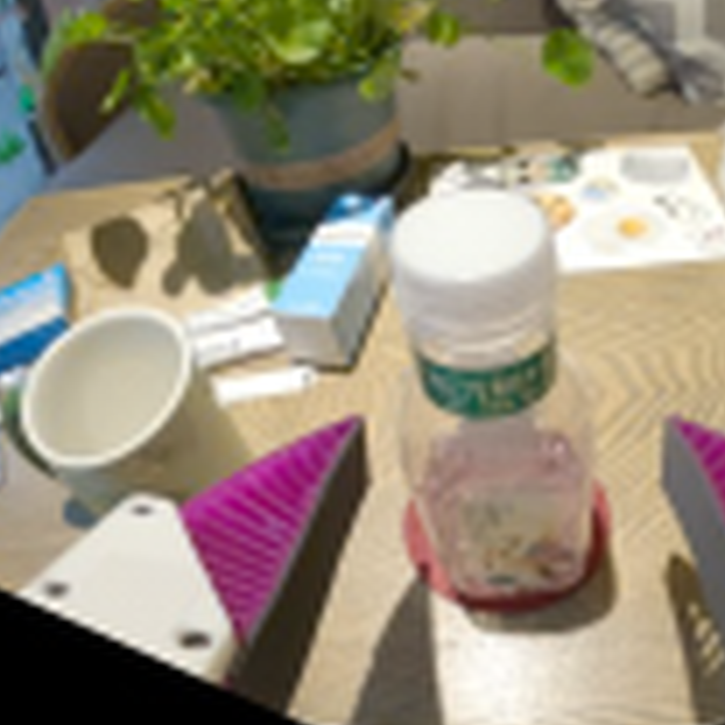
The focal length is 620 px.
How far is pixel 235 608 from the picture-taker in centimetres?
9.6

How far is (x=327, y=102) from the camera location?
35.3 cm

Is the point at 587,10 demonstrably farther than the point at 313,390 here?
Yes

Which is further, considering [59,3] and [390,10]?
[59,3]

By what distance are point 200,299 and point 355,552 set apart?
0.689 feet

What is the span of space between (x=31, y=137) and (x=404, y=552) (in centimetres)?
145.8

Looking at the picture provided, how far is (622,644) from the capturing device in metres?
0.210

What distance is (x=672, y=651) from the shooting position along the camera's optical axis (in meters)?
0.201

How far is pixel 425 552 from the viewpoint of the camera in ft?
0.856

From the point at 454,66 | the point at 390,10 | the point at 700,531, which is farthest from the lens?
the point at 454,66

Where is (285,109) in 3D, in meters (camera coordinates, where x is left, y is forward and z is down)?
(0.052, 0.350, -0.149)

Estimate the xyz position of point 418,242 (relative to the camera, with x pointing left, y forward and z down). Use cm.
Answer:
(-1.3, 14.1, -2.8)

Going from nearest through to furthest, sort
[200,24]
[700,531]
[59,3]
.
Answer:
[700,531]
[200,24]
[59,3]

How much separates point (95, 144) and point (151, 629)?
124.6 centimetres

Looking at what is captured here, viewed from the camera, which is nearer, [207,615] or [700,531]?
[207,615]

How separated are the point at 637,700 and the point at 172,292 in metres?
0.360

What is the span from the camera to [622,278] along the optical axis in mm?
345

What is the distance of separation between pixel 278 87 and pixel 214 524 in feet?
0.976

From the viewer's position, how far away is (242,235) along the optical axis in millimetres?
420

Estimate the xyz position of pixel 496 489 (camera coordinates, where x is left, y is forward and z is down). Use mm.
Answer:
(-36, 173, 38)

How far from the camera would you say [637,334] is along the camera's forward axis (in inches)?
12.36

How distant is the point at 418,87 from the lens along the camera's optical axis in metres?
1.056

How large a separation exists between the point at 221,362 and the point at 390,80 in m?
0.208
